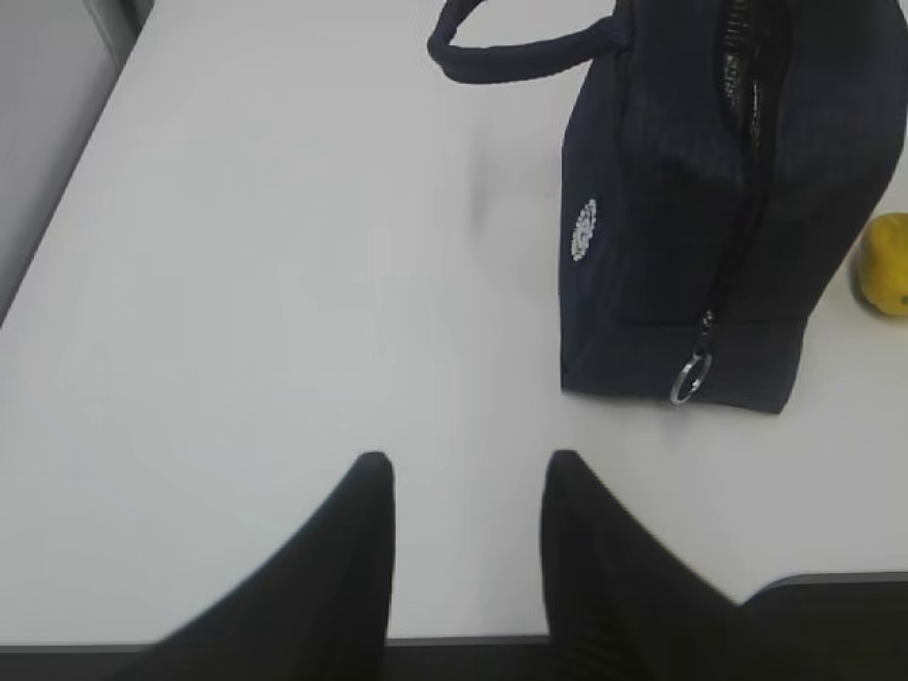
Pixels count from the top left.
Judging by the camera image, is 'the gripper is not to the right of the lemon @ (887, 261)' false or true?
True
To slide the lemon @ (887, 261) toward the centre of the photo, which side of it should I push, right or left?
Right
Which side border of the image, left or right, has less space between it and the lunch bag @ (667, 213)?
Right
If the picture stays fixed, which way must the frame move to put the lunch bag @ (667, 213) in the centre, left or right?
Right
